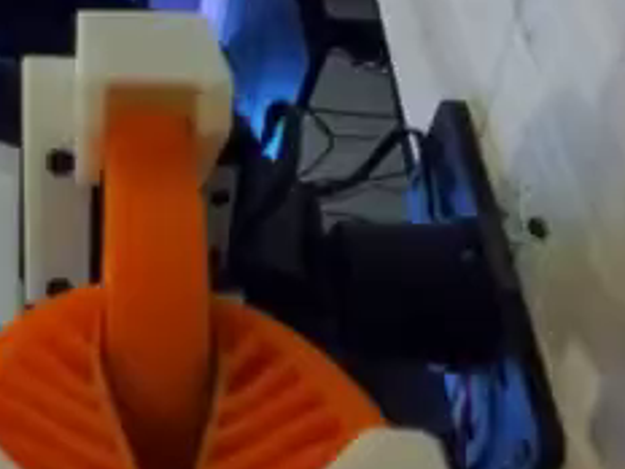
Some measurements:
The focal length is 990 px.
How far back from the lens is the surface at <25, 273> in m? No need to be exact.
0.28

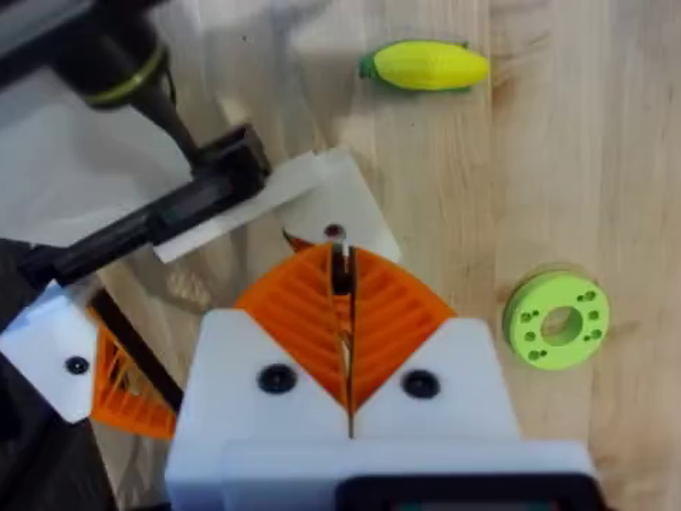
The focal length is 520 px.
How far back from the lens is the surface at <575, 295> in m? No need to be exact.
0.43

